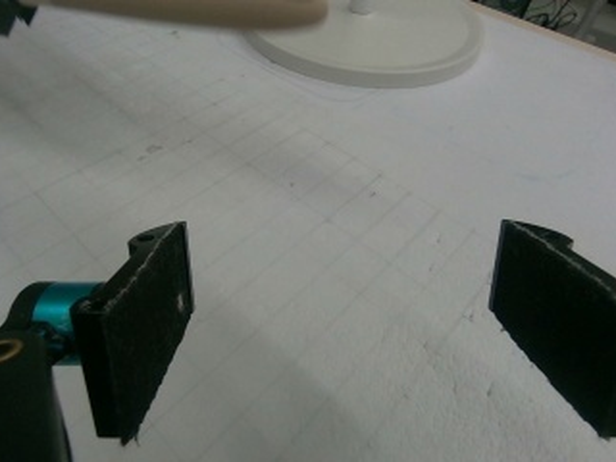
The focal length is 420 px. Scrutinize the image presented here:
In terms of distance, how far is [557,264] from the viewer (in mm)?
82

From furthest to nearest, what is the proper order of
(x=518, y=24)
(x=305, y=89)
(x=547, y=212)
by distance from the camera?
1. (x=518, y=24)
2. (x=305, y=89)
3. (x=547, y=212)

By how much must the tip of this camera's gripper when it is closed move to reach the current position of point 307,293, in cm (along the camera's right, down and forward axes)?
(-0.7, 2.1, 7.3)

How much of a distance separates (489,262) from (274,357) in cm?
11.4

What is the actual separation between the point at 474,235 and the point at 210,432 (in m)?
0.153

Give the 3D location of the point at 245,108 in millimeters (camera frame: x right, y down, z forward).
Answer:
(-41, -79, 271)

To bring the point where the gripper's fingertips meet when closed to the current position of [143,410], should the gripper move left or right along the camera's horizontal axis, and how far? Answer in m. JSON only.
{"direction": "left", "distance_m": 0.035}

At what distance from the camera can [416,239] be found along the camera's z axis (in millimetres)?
210

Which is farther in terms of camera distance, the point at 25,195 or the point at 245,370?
the point at 25,195

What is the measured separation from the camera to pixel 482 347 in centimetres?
17.5

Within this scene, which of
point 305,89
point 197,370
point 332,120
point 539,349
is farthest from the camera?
point 305,89

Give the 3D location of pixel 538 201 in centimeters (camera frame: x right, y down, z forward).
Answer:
(12.8, -1.7, 23.5)

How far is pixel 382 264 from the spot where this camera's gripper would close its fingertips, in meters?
0.091

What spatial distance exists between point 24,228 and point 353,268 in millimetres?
158

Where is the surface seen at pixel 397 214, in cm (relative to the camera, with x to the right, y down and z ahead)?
(4.6, -0.9, 22.0)

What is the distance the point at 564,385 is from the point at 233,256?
142 millimetres

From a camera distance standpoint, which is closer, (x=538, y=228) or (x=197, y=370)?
(x=538, y=228)

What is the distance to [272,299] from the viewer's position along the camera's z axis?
182 millimetres

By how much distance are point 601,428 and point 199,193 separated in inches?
7.46

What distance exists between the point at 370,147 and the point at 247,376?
0.155 m

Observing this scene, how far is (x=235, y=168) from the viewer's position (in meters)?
0.233

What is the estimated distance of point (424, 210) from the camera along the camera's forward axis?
0.223 m

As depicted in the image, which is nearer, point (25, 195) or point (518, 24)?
point (25, 195)

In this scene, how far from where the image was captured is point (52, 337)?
2.74 inches

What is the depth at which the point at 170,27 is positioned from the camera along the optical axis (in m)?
0.336

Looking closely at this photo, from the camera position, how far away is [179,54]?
0.309 metres

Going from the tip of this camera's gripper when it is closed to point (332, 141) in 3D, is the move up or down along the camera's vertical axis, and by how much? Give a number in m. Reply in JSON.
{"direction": "up", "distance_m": 0.061}
